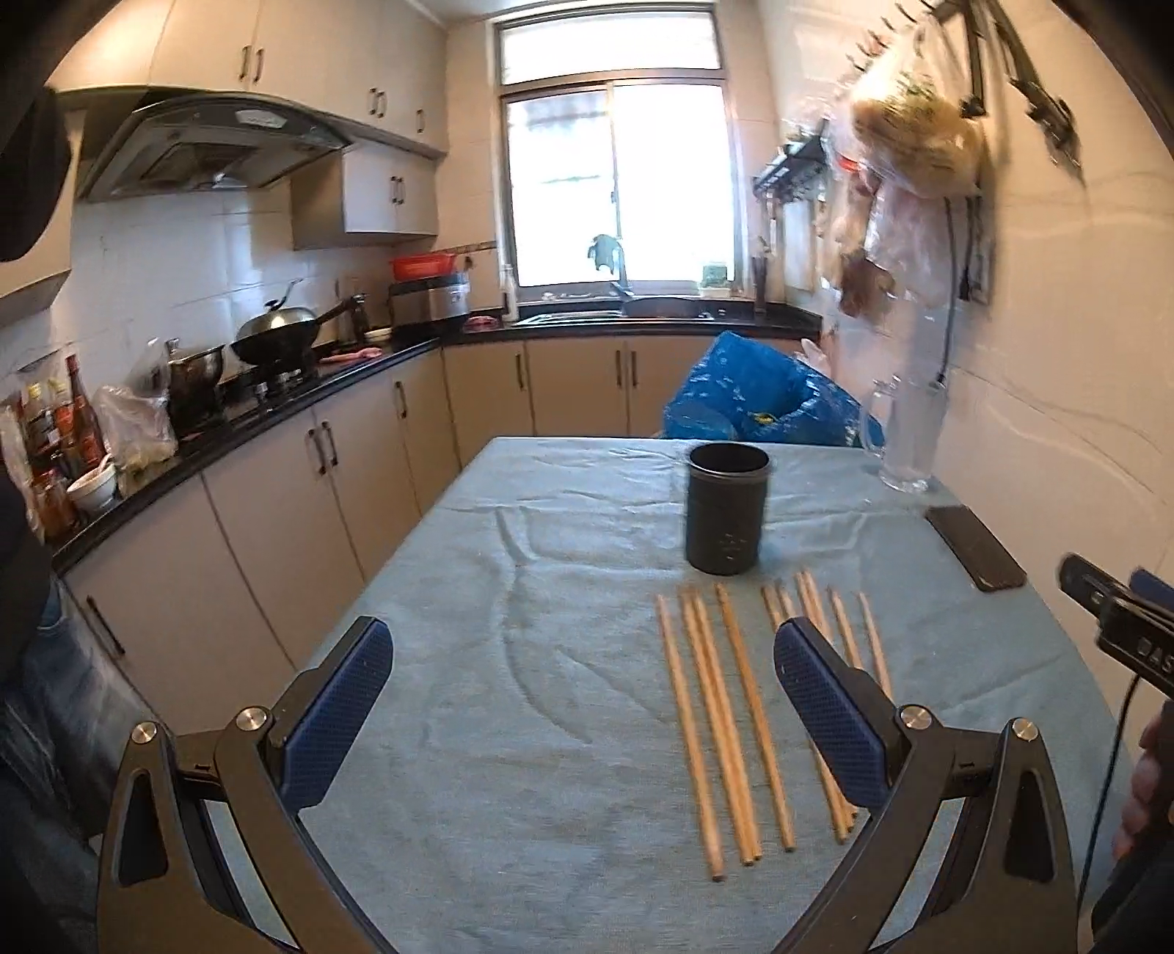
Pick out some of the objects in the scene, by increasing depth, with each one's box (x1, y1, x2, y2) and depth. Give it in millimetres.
- wooden chopstick: [656, 595, 725, 881]; 185 mm
- wooden chopstick: [763, 587, 848, 844]; 187 mm
- wooden chopstick: [715, 583, 795, 851]; 188 mm
- wooden chopstick: [678, 587, 755, 865]; 260 mm
- black cylindrical cup: [685, 442, 770, 575]; 356 mm
- wooden chopstick: [795, 569, 858, 830]; 359 mm
- clear glass pitcher: [860, 375, 947, 492]; 482 mm
- hanging plastic bag: [865, 181, 952, 308]; 572 mm
- blue plastic bag: [663, 331, 860, 446]; 901 mm
- hanging plastic bag: [821, 167, 897, 322]; 931 mm
- silver rice cooker: [388, 272, 470, 328]; 1563 mm

